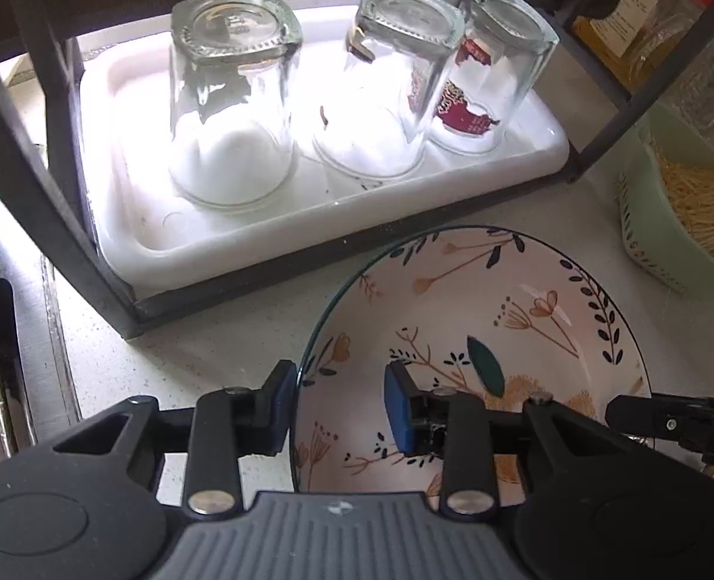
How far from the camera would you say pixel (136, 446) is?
roughly 0.072 metres
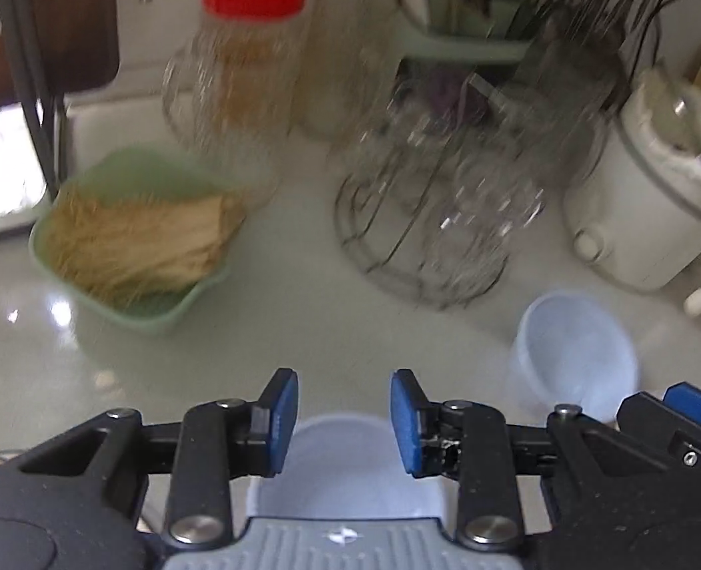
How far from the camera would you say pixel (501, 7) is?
roughly 0.475 metres
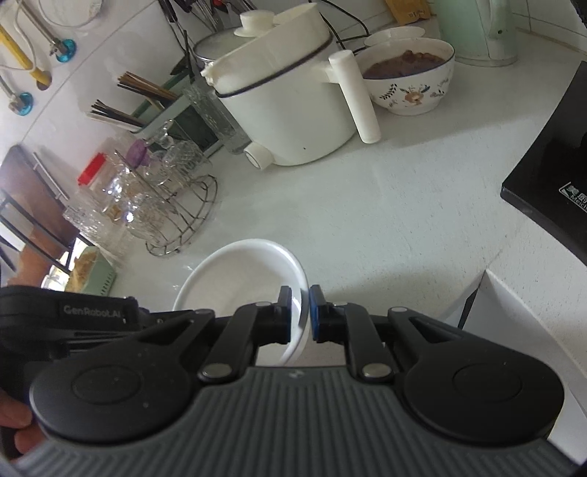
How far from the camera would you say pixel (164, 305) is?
roughly 0.327 metres
